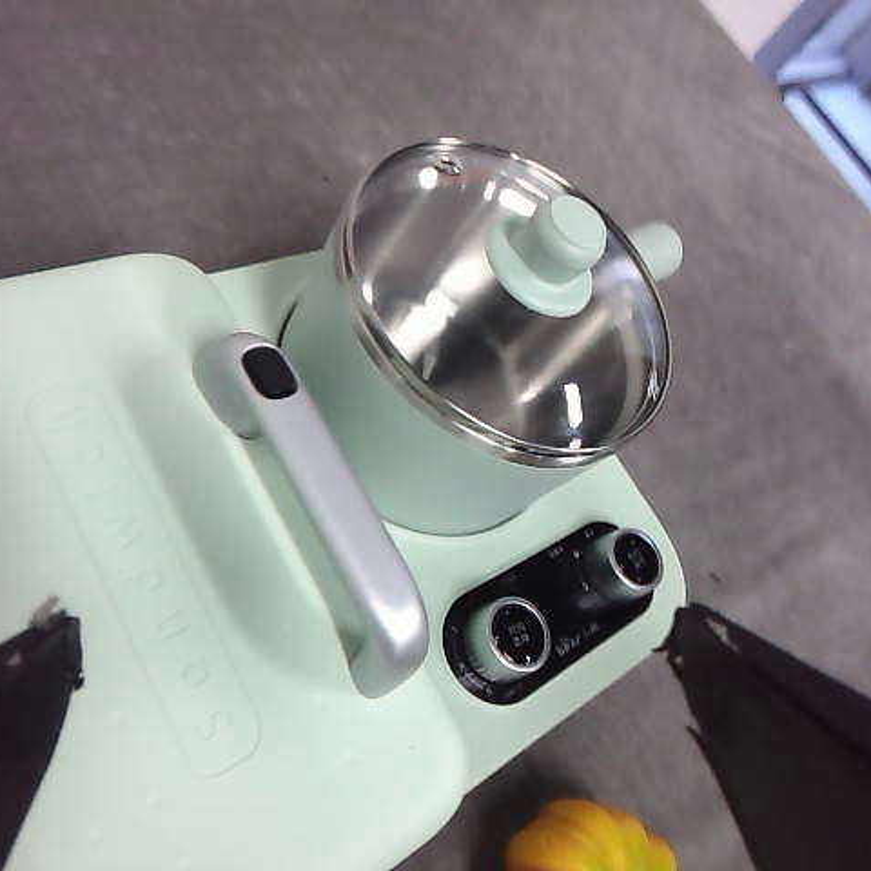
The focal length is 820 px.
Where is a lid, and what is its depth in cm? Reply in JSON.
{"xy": [503, 298], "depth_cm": 32.5}
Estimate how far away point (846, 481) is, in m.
0.619
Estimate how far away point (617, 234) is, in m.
0.390
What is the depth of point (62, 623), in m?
0.123
